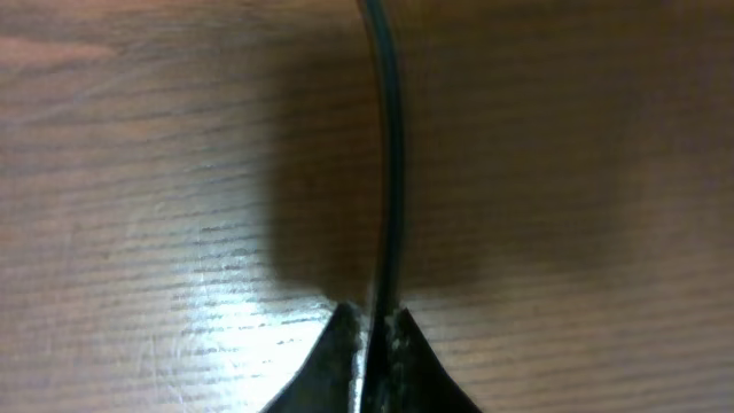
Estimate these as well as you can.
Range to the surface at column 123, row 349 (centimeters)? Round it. 11 cm.
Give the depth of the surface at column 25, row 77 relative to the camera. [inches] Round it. Roughly 4 in.
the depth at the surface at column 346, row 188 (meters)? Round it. 0.10 m from the camera.
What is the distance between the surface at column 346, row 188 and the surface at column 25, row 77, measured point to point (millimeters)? Close to 87 mm.
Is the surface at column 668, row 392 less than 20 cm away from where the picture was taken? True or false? true
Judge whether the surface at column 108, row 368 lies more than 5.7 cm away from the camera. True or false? true
